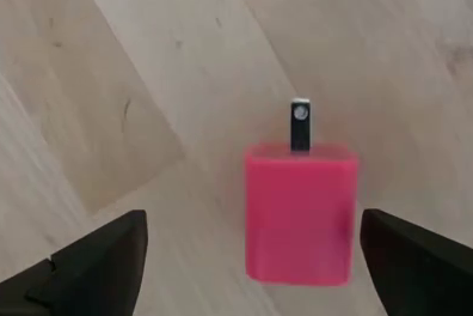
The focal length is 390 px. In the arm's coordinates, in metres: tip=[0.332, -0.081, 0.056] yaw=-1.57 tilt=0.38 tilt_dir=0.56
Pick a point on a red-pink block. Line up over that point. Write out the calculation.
Red-pink block: at (300, 182)
Going straight down, the gripper lands at: (254, 221)
Error right in the image ≈ 0.013 m
Error up in the image ≈ 0.012 m
Image right, in the arm's axes = (cos(yaw), sin(yaw)) = (cos(-1.57), sin(-1.57)) = (0.001, -1.000)
Image up, in the arm's axes = (-sin(yaw), cos(yaw)) = (1.000, 0.001)
Move = error right × image right + error up × image up = 0.013 × (0.001, -1.000) + 0.012 × (1.000, 0.001) = (0.012, -0.013) m
Goal = tip + move = (0.332, -0.081) + (0.012, -0.013) = (0.344, -0.094) m
Distance to move = √(0.012² + (-0.013)²) = 0.018 m
Lined up before the move (within 0.02 m)? 0.018 < 0.02, so yes
